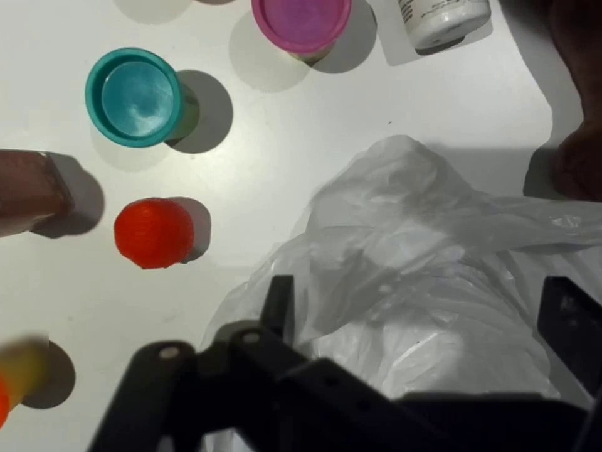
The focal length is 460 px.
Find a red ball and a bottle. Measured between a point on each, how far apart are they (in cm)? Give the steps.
Red ball: pixel (153, 226), depth ≈ 26.6 cm
Bottle: pixel (440, 21), depth ≈ 24.5 cm
Offset in the image plane ≈ 19.5 cm
Depth offset = 26.6 - 24.5 = 2.1 cm
Distance = √(offset in the image plane² + depth offset²) = √(19.5² + 2.1²) = 19.6 cm
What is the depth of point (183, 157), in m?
0.297
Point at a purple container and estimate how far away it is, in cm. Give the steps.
Pixel: (303, 24)
Edges: (262, 31), (342, 31)
Apparent size = 342 - 262 = 80 px
Physical size ≈ 4.1 cm
Depth = focal length · physical size / apparent size = 460 · 4.1 / 80 = 23.6 cm
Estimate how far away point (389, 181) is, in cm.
24.7
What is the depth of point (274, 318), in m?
0.126
